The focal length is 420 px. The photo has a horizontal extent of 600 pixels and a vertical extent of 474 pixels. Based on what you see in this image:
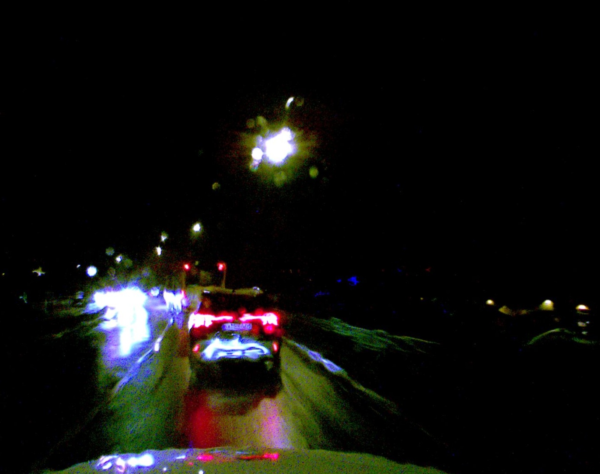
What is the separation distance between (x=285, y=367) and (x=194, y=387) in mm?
1574

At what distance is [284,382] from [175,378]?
1.85 m

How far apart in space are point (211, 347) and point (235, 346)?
389 millimetres

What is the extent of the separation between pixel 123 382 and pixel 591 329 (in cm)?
742

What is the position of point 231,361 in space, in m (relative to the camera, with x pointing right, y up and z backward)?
(-1.14, -2.05, -6.84)

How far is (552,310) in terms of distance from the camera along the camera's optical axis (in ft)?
25.9

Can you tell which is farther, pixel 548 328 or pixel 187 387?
pixel 548 328

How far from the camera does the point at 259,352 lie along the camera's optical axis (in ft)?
22.7

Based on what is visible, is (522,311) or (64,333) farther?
(64,333)

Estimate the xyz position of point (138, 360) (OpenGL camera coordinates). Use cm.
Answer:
(-341, -256, -838)

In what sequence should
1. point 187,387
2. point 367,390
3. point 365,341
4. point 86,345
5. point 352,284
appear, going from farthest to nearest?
point 352,284, point 86,345, point 365,341, point 187,387, point 367,390

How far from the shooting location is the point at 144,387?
614 centimetres

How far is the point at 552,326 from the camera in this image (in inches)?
315

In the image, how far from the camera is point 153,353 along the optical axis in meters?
9.48

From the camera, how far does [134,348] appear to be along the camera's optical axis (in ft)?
33.8

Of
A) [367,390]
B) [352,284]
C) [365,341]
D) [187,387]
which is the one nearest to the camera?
[367,390]

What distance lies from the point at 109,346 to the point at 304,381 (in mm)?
6693

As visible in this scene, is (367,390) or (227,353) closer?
(367,390)

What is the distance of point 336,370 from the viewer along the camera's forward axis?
7.65 m

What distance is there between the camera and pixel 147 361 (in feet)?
27.4

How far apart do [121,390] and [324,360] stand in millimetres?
4150

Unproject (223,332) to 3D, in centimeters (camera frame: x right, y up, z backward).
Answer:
(-126, -155, -686)

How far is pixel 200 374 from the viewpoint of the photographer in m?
6.60
